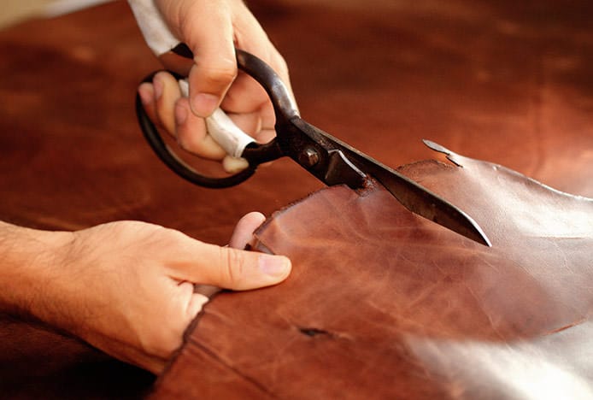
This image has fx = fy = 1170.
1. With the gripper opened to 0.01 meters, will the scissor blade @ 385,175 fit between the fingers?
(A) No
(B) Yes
(A) No
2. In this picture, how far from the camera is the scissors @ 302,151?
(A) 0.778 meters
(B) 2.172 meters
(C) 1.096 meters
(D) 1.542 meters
(A) 0.778 meters
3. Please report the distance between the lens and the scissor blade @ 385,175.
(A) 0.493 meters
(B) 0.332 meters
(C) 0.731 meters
(C) 0.731 meters
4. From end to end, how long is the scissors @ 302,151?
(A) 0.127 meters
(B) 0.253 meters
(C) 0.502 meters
(B) 0.253 meters
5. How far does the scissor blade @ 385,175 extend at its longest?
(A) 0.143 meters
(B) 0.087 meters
(A) 0.143 meters
